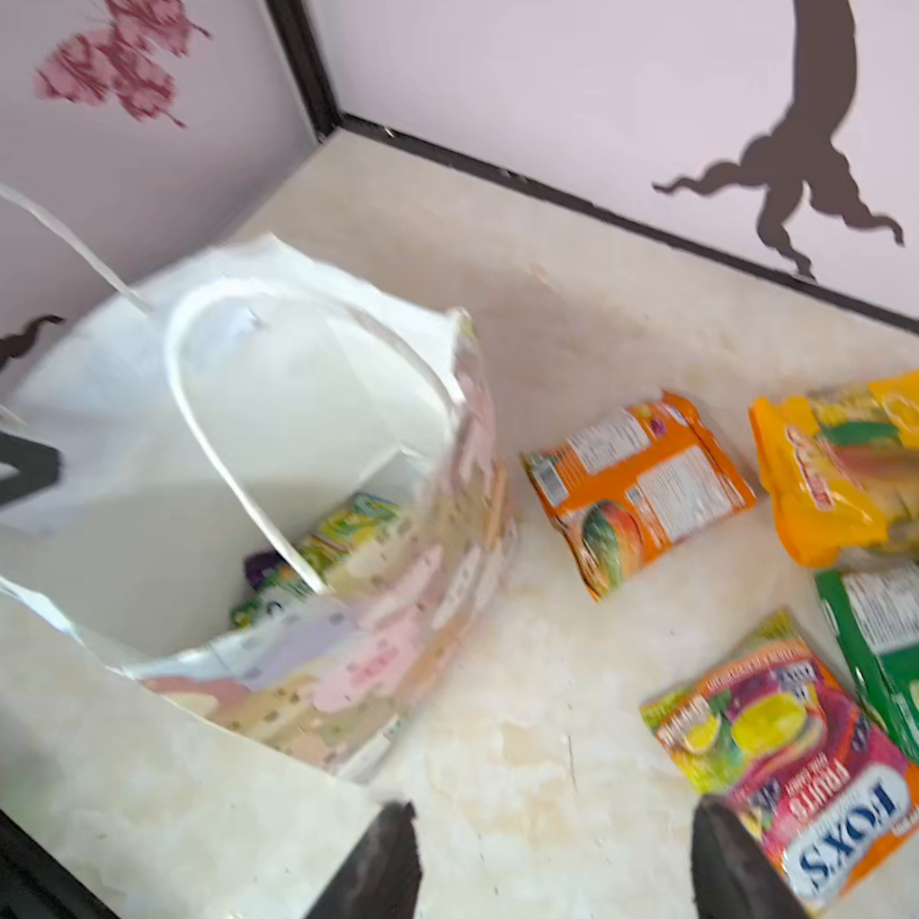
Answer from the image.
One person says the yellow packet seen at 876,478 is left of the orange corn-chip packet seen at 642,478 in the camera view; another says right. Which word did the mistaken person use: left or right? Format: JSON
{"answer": "left"}
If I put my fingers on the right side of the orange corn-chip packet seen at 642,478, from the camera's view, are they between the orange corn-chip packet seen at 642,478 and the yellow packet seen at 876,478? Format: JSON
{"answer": "yes"}
